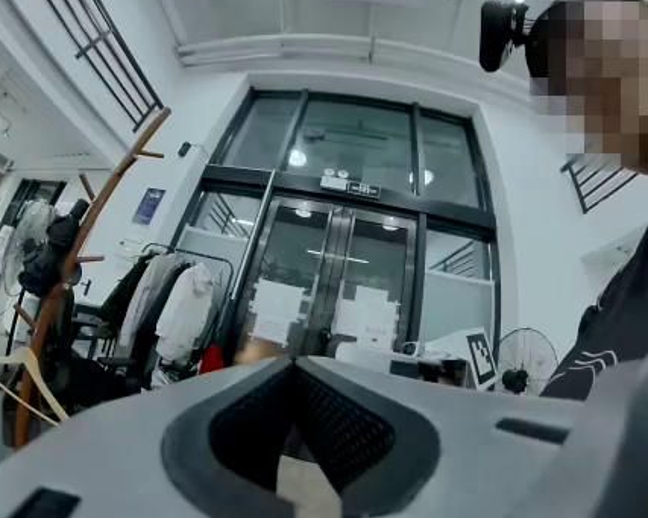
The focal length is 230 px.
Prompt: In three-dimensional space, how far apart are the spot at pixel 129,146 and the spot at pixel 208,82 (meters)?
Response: around 1.599 meters

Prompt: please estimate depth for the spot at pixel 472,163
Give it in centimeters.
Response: around 280.7 centimeters

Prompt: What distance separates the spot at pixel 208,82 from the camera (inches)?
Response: around 104.0 inches

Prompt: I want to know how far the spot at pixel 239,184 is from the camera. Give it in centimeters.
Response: around 237.8 centimeters

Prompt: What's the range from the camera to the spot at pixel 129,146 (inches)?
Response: around 79.5 inches

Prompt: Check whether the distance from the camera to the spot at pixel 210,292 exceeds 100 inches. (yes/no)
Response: no

